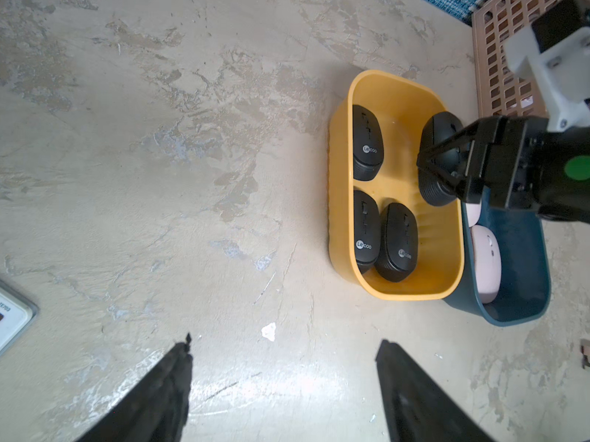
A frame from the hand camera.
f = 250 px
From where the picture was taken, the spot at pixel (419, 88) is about 31.3 cm away.
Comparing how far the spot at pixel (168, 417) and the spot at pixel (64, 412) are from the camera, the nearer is the spot at pixel (168, 417).
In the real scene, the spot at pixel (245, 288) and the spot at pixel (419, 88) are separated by 31.1 cm, point to point.
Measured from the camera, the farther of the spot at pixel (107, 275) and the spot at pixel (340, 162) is the spot at pixel (340, 162).
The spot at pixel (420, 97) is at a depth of 32.5 cm.
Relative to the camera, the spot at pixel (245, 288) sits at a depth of 26.6 cm.
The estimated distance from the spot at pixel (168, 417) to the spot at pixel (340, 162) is 24.9 cm.
